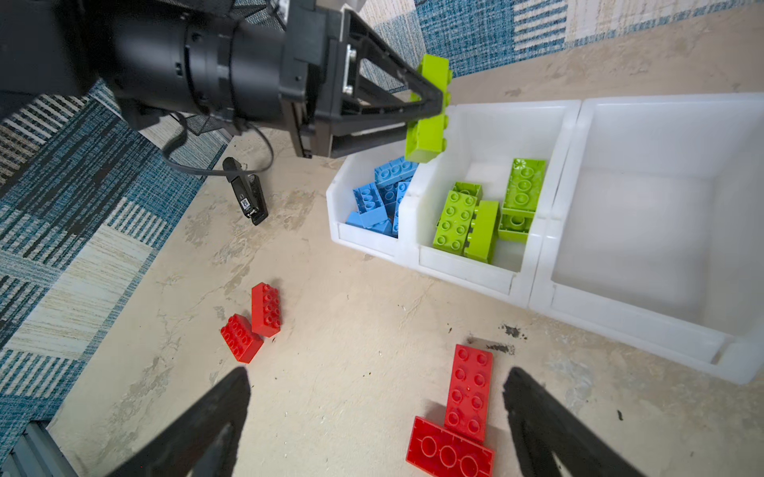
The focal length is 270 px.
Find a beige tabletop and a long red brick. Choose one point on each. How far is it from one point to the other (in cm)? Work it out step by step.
Beige tabletop: pixel (351, 330), depth ≈ 32.0 cm
Long red brick: pixel (471, 388), depth ≈ 22.7 cm
Gap across the image ≈ 11.1 cm
Depth gap = 32.0 − 22.7 = 9.3 cm
Straight-line distance = √(gap across the image² + depth gap²) = √(11.1² + 9.3²) = 14.5 cm
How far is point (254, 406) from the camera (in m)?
0.33
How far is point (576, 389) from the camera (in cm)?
21.4
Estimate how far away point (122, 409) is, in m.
0.42
